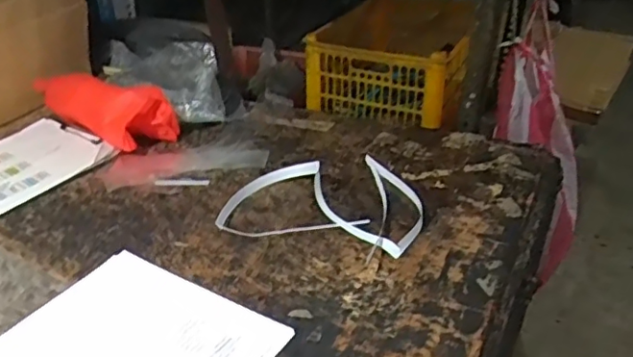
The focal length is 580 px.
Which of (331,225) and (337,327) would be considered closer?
(337,327)

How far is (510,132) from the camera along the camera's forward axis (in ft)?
3.28

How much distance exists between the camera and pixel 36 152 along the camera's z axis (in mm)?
985

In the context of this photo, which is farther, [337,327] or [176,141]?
[176,141]

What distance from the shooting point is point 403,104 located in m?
1.12

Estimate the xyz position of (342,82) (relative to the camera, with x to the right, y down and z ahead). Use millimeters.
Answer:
(51, -188, 1140)

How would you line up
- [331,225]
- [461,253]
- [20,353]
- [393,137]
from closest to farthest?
[20,353], [461,253], [331,225], [393,137]

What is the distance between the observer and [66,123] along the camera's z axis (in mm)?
1068

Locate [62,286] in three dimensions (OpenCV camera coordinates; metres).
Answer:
(-0.313, 0.133, 0.716)

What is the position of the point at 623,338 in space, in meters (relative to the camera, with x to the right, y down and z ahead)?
(0.807, 0.418, 1.510)

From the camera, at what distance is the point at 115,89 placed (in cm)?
98.7

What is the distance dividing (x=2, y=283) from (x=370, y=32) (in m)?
0.89

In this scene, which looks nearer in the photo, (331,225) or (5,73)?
(331,225)

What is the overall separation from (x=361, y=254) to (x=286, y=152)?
29.9cm

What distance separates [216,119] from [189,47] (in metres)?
0.19

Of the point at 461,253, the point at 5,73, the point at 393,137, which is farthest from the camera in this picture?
the point at 5,73

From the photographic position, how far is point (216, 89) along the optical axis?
3.381 feet

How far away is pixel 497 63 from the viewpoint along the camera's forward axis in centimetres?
121.7

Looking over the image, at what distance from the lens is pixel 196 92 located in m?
1.04

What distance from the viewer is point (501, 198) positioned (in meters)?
0.80

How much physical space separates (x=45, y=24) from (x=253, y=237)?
2.007 ft

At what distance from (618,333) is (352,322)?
1.19m

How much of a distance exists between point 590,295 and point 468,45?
919 millimetres
